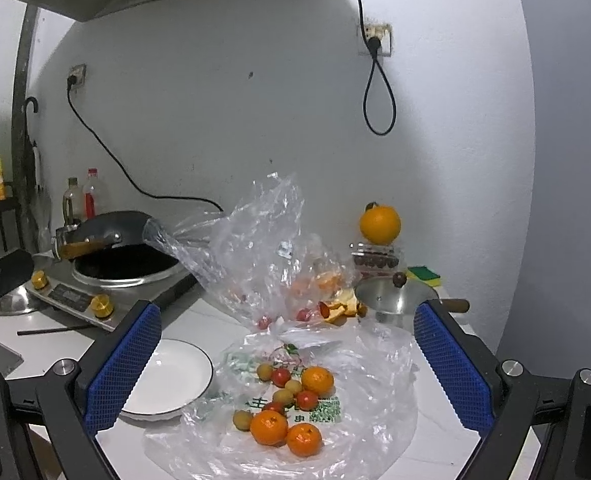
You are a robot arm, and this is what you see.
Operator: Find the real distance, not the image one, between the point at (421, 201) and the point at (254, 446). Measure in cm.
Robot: 70.0 centimeters
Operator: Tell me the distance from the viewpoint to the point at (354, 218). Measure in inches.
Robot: 32.3 inches
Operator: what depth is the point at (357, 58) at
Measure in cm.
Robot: 70.7 centimeters
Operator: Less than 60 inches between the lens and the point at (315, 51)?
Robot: yes
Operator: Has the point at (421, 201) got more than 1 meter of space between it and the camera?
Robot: no
